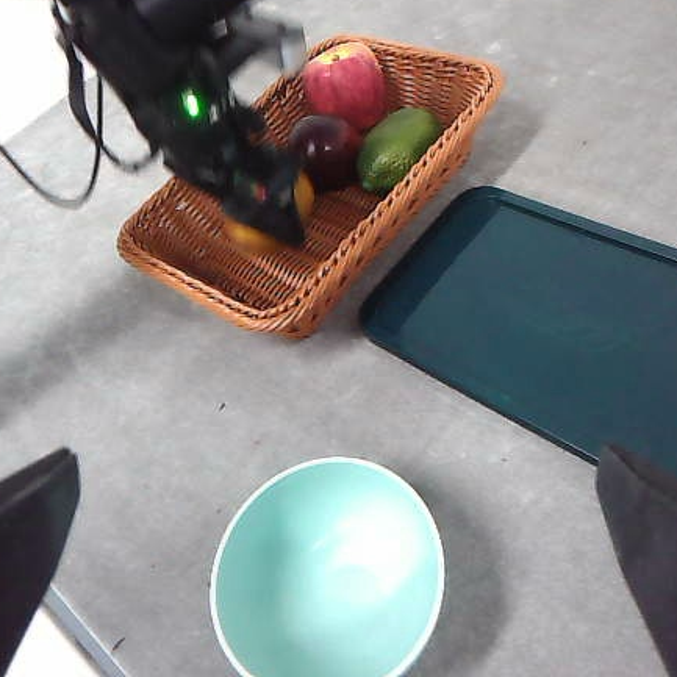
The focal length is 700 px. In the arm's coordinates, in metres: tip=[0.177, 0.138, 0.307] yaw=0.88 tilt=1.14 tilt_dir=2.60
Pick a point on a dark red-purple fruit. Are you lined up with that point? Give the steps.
Dark red-purple fruit: at (325, 144)
Going straight down, the gripper lands: below the image
Offset right in the image ≈ -0.071 m
Offset up in the image ≈ 0.395 m
Image right, in the arm's axes = (cos(yaw), sin(yaw)) = (cos(0.88), sin(0.88)) = (0.637, 0.771)
Image up, in the arm's axes = (-sin(yaw), cos(yaw)) = (-0.771, 0.637)
Move = offset right × image right + offset up × image up = -0.071 × (0.637, 0.771) + 0.395 × (-0.771, 0.637) = (-0.350, 0.197) m
Goal = tip + move = (0.177, 0.138) + (-0.350, 0.197) = (-0.173, 0.335) m
Distance to move = √((-0.350)² + 0.197²) = 0.402 m
Lined up (within 0.02 m)? 0.402 ≥ 0.02, so no
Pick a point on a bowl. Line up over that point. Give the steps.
Bowl: at (325, 568)
Going straight down, the gripper lands: below the image
Offset right in the image ≈ -0.090 m
Offset up in the image ≈ 0.099 m
Image right, in the arm's axes = (cos(yaw), sin(yaw)) = (cos(0.88), sin(0.88)) = (0.637, 0.771)
Image up, in the arm's axes = (-sin(yaw), cos(yaw)) = (-0.771, 0.637)
Move = offset right × image right + offset up × image up = -0.090 × (0.637, 0.771) + 0.099 × (-0.771, 0.637) = (-0.134, -0.006) m
Goal = tip + move = (0.177, 0.138) + (-0.134, -0.006) = (0.043, 0.132) m
Distance to move = √((-0.134)² + (-0.006)²) = 0.134 m
Already lined up (within 0.02 m)? 0.134 ≥ 0.02, so no
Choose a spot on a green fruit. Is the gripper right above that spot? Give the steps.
Green fruit: at (394, 144)
Going straight down, the gripper lands: below the image
Offset right in the image ≈ -0.019 m
Offset up in the image ≈ 0.383 m
Image right, in the arm's axes = (cos(yaw), sin(yaw)) = (cos(0.88), sin(0.88)) = (0.637, 0.771)
Image up, in the arm's axes = (-sin(yaw), cos(yaw)) = (-0.771, 0.637)
Move = offset right × image right + offset up × image up = -0.019 × (0.637, 0.771) + 0.383 × (-0.771, 0.637) = (-0.307, 0.229) m
Goal = tip + move = (0.177, 0.138) + (-0.307, 0.229) = (-0.130, 0.367) m
Distance to move = √((-0.307)² + 0.229²) = 0.383 m
Lined up (within 0.02 m)? 0.383 ≥ 0.02, so no
